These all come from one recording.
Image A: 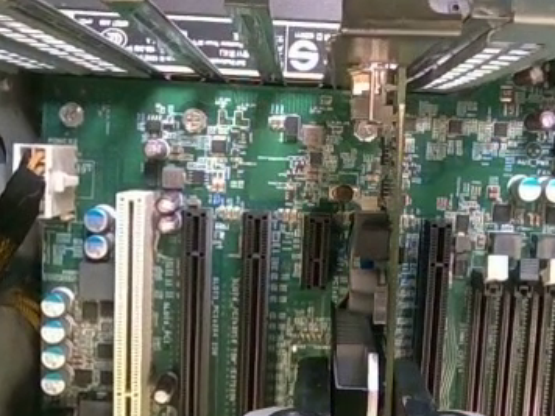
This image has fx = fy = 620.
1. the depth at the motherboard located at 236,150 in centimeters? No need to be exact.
about 21 cm
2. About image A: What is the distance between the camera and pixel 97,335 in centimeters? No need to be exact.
about 22 cm
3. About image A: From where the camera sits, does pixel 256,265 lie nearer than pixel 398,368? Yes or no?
no
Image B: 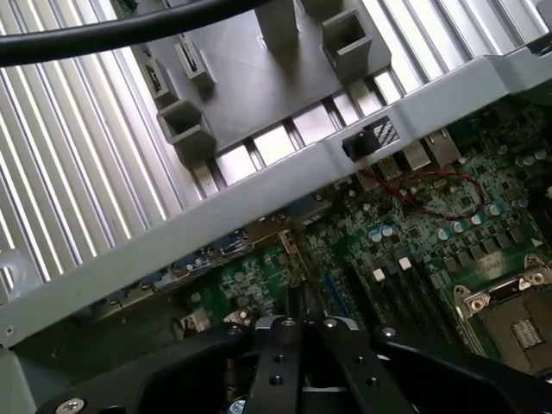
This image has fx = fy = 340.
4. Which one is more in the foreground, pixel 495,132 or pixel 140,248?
pixel 140,248
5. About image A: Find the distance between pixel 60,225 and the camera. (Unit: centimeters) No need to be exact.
about 22 cm
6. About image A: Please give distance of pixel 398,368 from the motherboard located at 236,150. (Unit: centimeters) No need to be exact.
about 10 cm
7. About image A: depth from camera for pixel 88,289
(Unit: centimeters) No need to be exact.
about 21 cm
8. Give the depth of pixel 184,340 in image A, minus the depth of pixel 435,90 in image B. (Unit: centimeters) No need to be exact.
9 cm
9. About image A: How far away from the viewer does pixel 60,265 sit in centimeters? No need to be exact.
about 22 cm
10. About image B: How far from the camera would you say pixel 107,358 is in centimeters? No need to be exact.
about 19 cm
